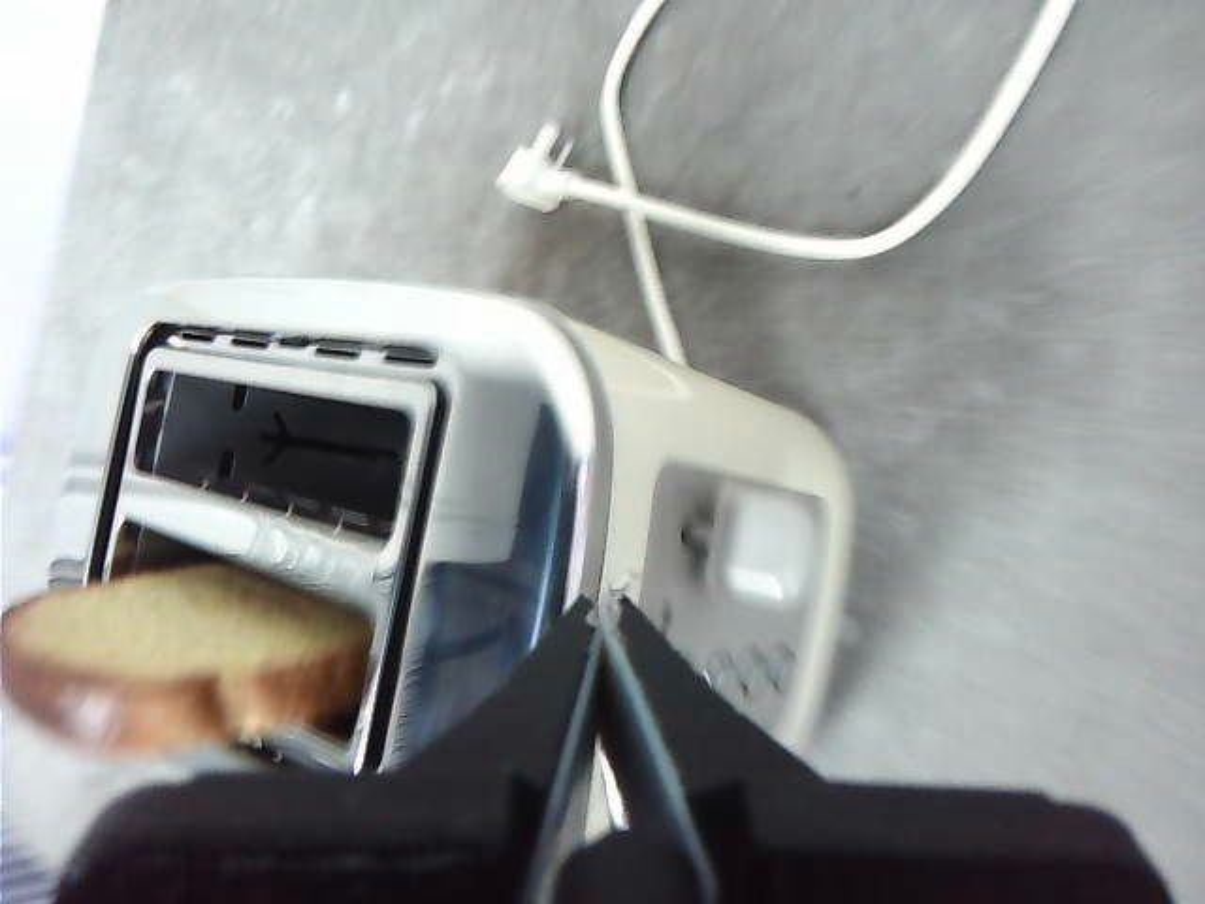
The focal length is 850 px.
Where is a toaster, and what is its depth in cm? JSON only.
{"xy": [449, 462], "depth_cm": 20.1}
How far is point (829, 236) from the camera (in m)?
0.346
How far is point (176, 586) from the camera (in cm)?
26.2
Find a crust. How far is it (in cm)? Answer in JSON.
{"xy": [95, 707], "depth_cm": 20.2}
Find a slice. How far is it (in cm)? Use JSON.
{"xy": [194, 654], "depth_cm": 21.8}
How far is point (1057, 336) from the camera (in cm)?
29.5
